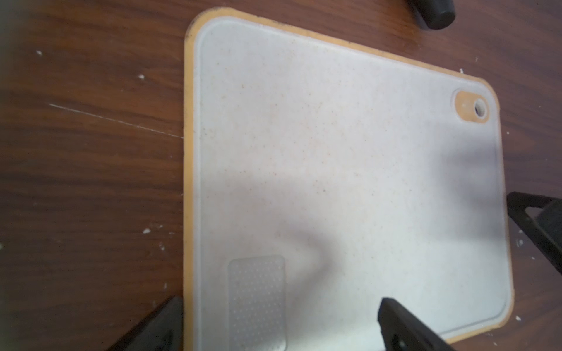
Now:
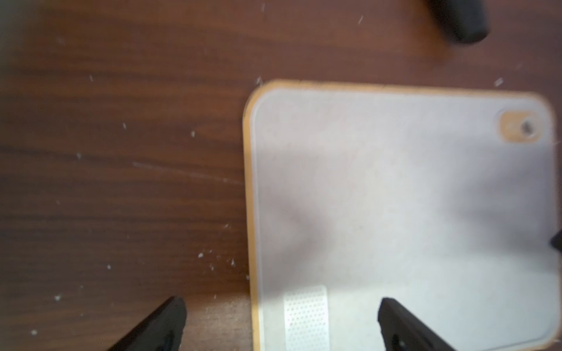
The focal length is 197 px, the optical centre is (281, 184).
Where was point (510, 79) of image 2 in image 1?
[469, 70]
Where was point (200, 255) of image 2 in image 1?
[146, 231]
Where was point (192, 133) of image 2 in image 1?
[141, 76]
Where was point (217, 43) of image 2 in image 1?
out of view
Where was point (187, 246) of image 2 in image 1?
[126, 221]
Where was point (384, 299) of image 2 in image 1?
on the gripper
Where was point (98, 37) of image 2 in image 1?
out of view
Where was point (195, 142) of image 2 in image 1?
[145, 87]
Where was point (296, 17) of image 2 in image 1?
out of view
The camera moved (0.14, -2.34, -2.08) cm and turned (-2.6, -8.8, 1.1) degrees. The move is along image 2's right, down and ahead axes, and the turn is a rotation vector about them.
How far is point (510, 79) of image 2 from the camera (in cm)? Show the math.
Same point in image 1: (469, 70)
Lens distortion: small, but non-square pixels can throw off triangulation
Depth by eye ≈ 16.4 cm
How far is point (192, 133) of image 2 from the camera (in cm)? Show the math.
Same point in image 1: (141, 76)
Lens distortion: small, but non-square pixels can throw off triangulation
Depth by eye ≈ 12.6 cm
